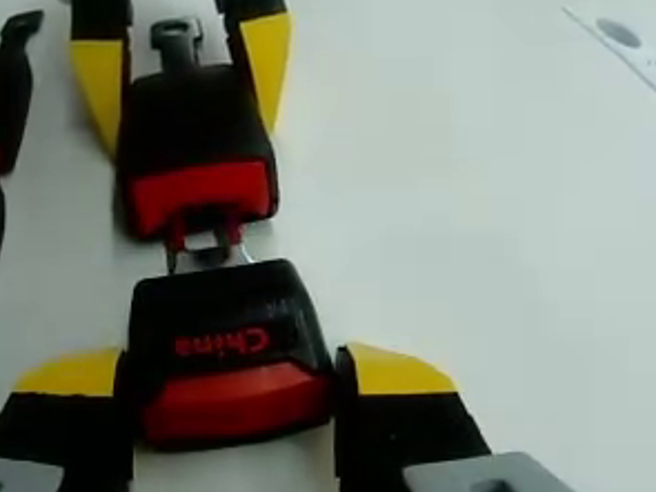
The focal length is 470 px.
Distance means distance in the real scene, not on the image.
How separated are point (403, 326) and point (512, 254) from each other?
0.158 ft

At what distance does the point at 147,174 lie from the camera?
0.13 m

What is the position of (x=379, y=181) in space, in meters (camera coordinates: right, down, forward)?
(0.018, -0.022, 0.166)

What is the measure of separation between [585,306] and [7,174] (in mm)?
216

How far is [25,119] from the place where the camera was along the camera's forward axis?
0.16 m

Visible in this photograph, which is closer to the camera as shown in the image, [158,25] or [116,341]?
[116,341]

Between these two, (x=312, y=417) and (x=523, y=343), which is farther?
(x=523, y=343)

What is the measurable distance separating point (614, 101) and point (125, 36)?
0.806ft

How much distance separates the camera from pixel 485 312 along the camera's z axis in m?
0.14

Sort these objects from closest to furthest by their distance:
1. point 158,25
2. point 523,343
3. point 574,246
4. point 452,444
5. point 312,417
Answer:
point 452,444 → point 312,417 → point 523,343 → point 574,246 → point 158,25

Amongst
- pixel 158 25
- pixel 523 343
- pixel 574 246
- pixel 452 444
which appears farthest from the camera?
pixel 158 25

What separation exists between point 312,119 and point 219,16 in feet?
0.33

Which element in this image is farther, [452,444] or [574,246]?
[574,246]

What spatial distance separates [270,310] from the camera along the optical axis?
0.12m

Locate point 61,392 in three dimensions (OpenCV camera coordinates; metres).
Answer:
(-0.050, 0.032, 0.080)

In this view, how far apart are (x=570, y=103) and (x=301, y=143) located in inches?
5.62

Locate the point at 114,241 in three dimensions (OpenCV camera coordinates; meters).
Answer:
(-0.067, 0.000, 0.139)

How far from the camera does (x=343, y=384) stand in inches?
4.20

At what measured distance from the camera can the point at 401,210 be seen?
160 millimetres

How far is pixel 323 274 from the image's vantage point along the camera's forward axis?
142mm

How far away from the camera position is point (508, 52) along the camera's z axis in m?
0.23

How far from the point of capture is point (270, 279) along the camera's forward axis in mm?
123

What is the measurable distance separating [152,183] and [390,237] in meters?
0.08
